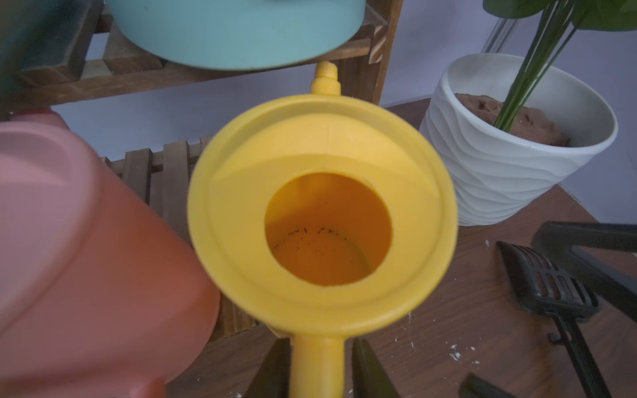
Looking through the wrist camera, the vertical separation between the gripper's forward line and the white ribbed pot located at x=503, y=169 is 0.3 inches up.
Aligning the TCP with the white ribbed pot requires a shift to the right.
